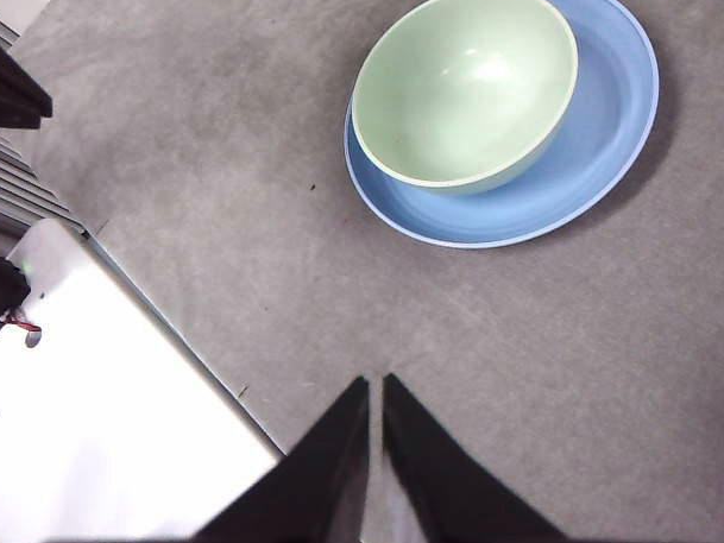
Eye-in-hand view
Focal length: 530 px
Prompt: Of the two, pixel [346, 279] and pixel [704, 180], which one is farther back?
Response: Pixel [346, 279]

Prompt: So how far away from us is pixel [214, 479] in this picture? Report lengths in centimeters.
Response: 36.5 centimeters

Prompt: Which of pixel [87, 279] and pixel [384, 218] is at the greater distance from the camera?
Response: Pixel [87, 279]

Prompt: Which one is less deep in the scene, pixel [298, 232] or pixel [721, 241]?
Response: Pixel [721, 241]

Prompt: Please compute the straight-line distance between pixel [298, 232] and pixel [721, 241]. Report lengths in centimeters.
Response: 26.9 centimeters

